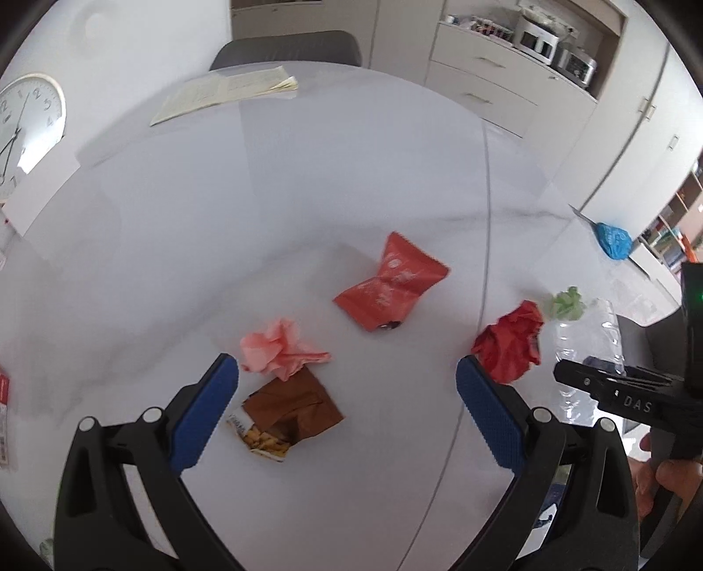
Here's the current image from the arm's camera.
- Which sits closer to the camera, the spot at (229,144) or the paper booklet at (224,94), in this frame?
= spot at (229,144)
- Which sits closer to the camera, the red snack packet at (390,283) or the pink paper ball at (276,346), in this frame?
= pink paper ball
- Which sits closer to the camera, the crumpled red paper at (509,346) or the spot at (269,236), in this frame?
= crumpled red paper at (509,346)
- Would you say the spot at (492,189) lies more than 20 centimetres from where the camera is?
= yes
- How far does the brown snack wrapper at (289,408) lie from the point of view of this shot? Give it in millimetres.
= 149
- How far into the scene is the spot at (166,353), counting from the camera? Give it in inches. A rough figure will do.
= 7
